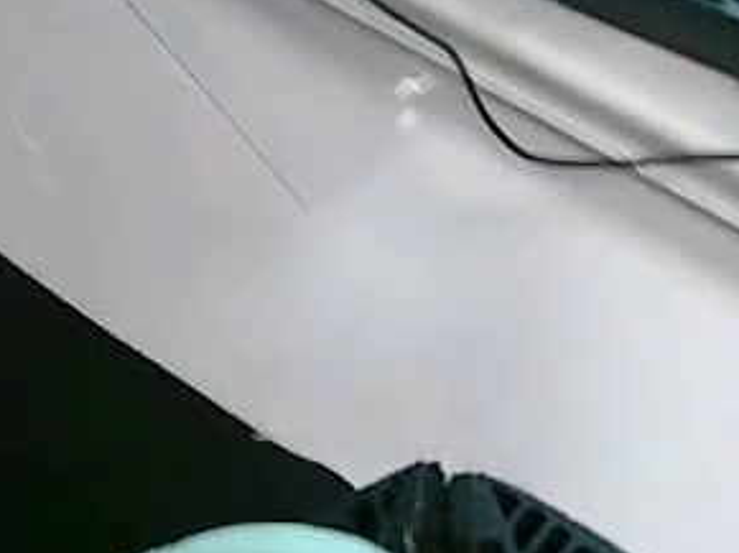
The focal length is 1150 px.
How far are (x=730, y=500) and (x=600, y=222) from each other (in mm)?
133

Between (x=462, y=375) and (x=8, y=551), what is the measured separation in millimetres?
224

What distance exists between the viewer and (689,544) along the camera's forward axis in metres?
0.50

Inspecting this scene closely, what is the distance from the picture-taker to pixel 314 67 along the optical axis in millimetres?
542

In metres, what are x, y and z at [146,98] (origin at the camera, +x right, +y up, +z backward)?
(-0.112, 0.090, -0.608)

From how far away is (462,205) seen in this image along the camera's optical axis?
20.45 inches

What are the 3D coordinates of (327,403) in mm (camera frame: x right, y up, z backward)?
(-22, -67, -609)

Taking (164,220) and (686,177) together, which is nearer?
(686,177)

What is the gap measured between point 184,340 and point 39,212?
0.381ft

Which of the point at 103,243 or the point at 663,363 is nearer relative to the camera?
the point at 663,363

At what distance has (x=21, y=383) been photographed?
0.65 m

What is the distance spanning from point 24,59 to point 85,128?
0.05 metres

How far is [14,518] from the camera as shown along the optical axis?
0.57 m

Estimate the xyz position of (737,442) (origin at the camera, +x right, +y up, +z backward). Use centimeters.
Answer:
(15.4, -7.0, -47.3)

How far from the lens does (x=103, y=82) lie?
621mm

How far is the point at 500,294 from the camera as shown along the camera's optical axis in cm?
52.2

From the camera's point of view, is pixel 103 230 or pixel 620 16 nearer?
pixel 620 16

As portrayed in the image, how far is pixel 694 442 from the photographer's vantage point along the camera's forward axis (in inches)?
19.12

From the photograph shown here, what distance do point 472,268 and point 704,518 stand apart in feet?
0.50

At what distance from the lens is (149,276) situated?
0.66 m

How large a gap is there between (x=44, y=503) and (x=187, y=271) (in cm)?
13.8
